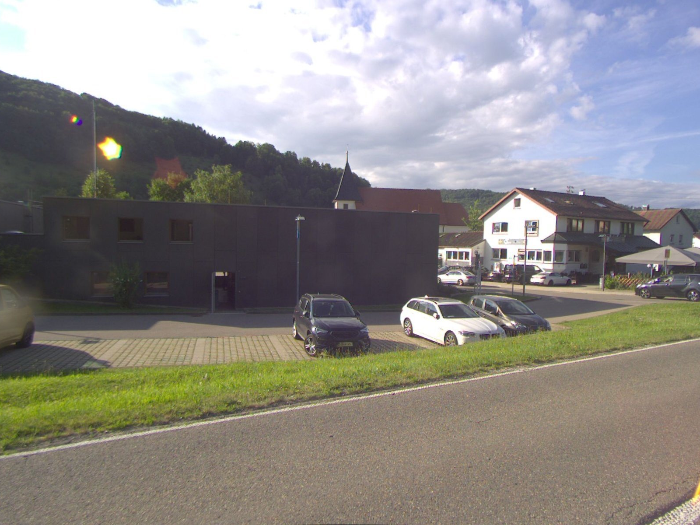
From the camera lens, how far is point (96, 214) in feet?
72.7

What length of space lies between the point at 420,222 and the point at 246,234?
430 inches

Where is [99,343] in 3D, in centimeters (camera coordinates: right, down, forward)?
(-779, 241, 1335)

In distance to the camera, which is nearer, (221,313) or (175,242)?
(221,313)

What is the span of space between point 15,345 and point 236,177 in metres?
53.5

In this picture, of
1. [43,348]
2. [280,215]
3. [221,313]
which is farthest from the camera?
[280,215]

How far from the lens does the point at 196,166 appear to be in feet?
204

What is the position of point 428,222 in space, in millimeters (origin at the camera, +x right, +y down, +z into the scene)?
(5056, -2488, 27851)

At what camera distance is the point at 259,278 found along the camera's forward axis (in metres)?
24.8

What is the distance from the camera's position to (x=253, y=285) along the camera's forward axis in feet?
81.3

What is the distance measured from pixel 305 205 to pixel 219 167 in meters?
42.7

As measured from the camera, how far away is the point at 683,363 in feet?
22.4

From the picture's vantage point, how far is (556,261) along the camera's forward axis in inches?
1760

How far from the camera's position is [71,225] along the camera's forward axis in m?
25.1

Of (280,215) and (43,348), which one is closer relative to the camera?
(43,348)

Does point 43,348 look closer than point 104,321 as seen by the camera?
Yes

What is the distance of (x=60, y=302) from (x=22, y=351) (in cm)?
971

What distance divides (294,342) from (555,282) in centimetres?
3429

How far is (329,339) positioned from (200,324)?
6887 mm

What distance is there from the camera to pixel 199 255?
23805mm

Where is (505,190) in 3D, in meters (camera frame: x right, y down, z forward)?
(18.22, -8.12, 50.70)

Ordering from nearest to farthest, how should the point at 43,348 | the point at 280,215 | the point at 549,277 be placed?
the point at 43,348 < the point at 280,215 < the point at 549,277

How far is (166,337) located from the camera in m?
14.4
